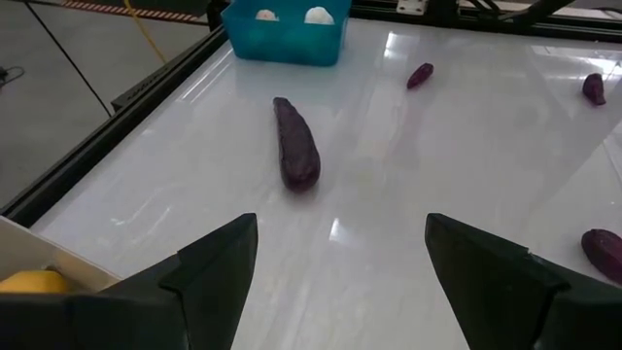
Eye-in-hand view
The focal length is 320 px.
1. How wide is the eggplant @ (298, 155) where the fingers would close on it?
a. 2.0 centimeters b. 3.6 centimeters
b.
